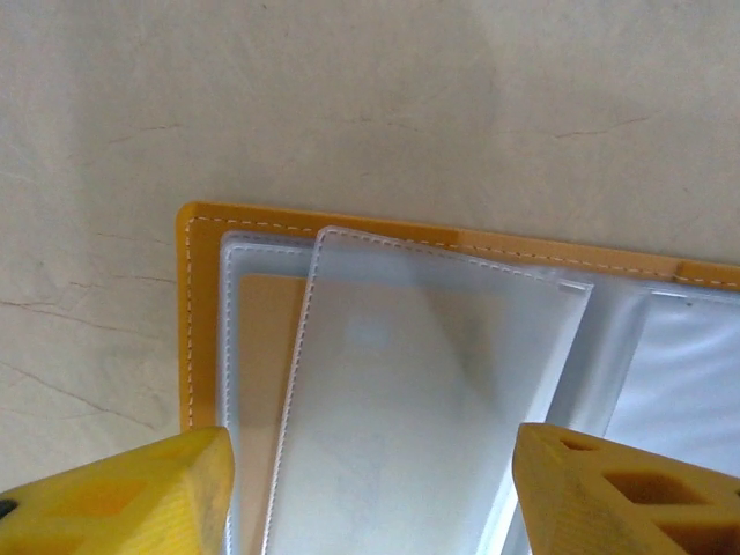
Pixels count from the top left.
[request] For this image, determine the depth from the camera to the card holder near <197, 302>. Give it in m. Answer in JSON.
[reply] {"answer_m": 0.101}
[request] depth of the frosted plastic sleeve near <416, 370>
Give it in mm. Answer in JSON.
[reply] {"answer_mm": 98}
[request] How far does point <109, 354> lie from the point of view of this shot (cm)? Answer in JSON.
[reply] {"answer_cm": 11.5}
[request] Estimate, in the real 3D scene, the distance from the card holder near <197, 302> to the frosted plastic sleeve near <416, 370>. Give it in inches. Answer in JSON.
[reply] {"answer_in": 2.0}
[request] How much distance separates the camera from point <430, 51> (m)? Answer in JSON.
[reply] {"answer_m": 0.086}
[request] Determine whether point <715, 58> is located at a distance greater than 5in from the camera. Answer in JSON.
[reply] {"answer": false}
